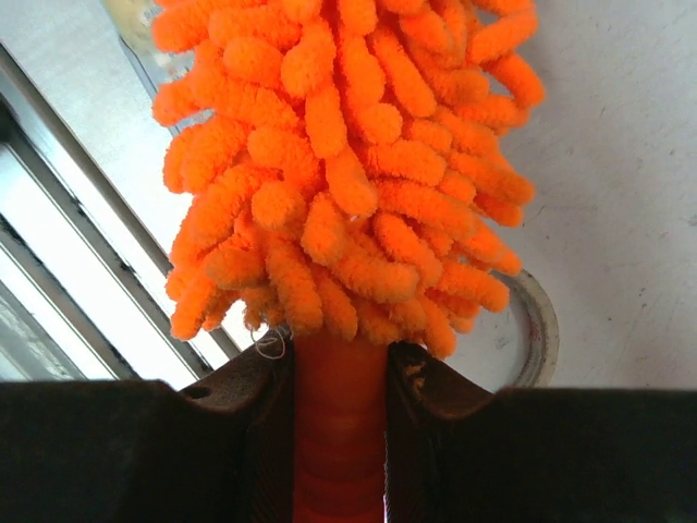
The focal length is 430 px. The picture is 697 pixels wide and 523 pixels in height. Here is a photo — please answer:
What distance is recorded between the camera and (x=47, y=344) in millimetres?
188

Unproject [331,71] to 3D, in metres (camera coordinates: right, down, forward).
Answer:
(-0.003, -0.040, 0.089)

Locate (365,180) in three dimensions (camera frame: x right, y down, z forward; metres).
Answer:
(0.004, -0.018, 0.090)

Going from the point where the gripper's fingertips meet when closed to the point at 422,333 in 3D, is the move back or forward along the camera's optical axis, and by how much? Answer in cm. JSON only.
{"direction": "back", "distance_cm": 4.0}

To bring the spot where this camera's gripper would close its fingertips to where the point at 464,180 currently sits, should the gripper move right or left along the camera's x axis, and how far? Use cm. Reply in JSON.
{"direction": "right", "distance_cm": 2.9}

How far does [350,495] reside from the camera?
0.108 meters

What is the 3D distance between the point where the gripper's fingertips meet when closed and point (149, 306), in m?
0.094

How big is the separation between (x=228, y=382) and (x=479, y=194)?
7.5cm

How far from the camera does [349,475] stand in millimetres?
107

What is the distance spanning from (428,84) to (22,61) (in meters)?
0.163

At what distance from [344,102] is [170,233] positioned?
0.119 metres

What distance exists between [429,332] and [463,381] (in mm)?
25

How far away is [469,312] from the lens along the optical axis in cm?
11.6

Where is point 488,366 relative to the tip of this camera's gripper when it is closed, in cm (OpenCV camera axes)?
(6.8, 3.0, 5.2)

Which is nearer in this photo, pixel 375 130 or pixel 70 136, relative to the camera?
pixel 375 130

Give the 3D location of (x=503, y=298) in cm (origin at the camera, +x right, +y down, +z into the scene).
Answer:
(4.0, 0.8, 11.0)

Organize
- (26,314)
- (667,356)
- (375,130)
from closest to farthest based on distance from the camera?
(375,130), (26,314), (667,356)

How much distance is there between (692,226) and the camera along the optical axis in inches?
7.59

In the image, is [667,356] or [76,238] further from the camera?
[667,356]

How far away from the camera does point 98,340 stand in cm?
19.2

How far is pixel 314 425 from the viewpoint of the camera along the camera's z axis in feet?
0.349

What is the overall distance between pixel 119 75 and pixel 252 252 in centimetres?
12.3

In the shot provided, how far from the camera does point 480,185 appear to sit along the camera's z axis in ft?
0.341

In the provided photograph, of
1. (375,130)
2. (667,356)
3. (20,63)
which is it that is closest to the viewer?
(375,130)

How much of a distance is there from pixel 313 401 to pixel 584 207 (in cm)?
15.2

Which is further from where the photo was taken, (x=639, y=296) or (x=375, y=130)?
(x=639, y=296)

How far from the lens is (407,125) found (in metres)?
0.096
